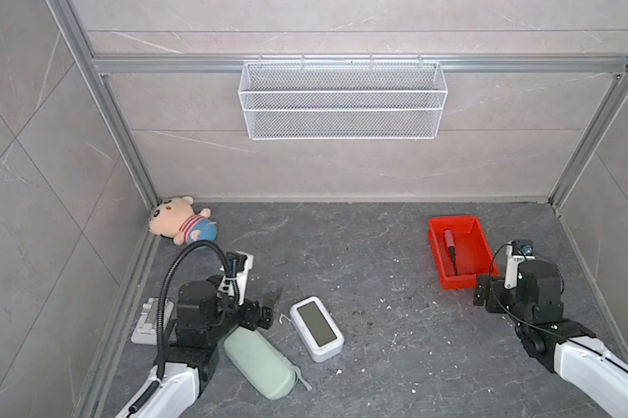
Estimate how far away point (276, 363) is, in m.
0.880
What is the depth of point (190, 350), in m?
0.648
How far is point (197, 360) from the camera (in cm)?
61.9
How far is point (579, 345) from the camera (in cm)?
59.7
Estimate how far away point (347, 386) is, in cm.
89.0
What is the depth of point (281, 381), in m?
0.862
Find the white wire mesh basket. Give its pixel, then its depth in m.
(275, 107), 0.902 m
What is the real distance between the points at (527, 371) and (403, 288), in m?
0.325
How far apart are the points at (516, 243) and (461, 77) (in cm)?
44.0
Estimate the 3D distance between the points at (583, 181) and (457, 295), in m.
0.519
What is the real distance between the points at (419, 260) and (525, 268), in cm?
41.8
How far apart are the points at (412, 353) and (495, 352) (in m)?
0.183
